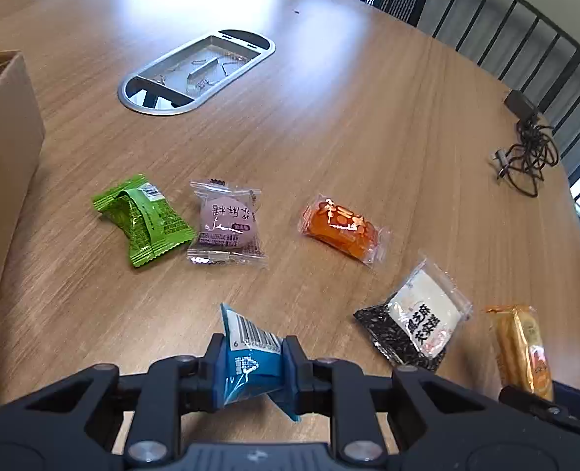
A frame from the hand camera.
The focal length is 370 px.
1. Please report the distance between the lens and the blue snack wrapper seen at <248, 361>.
Its depth is about 13.2 centimetres.
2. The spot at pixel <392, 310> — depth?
23.8 centimetres.
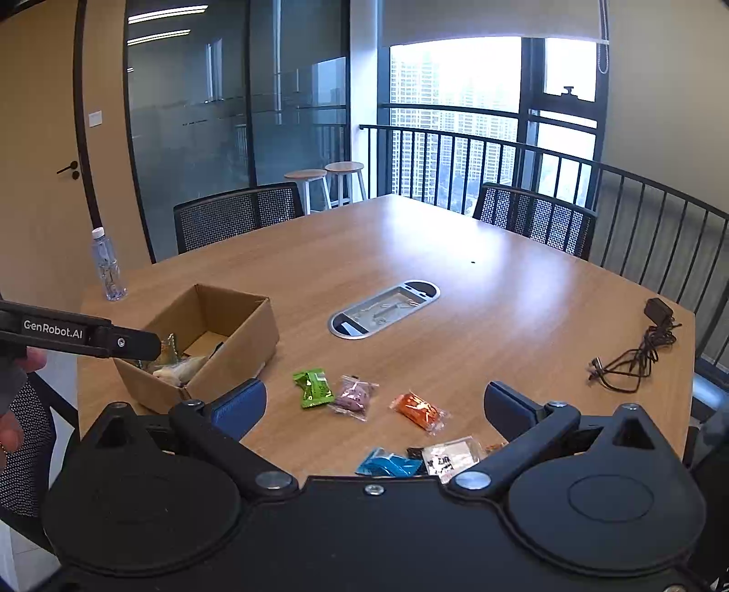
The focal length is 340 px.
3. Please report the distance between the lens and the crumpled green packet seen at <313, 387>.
Its depth is about 44.3 centimetres.
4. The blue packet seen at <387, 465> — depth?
34.3 centimetres.
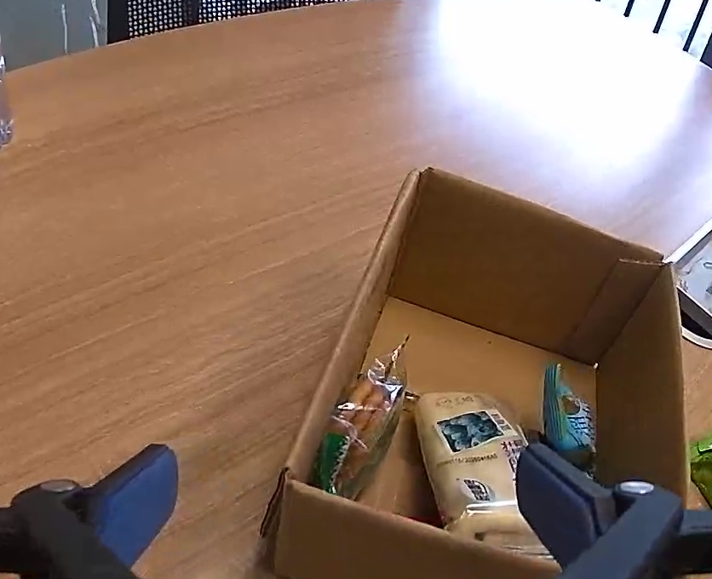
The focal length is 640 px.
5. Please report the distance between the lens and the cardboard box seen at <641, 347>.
Its depth is about 33.0 centimetres.
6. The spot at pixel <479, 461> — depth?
26.4 centimetres.
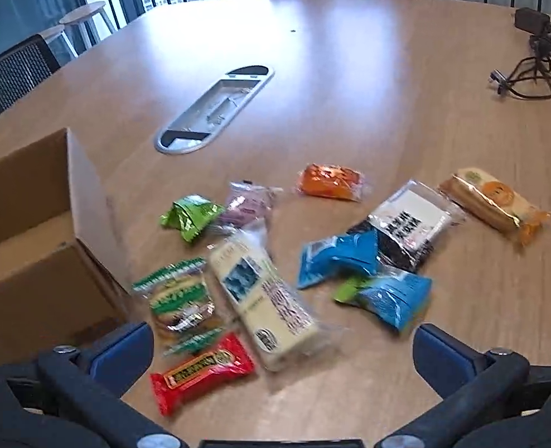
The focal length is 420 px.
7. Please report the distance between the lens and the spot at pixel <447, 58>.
Its depth is about 59.2 centimetres.
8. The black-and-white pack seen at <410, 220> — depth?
33.2 centimetres.
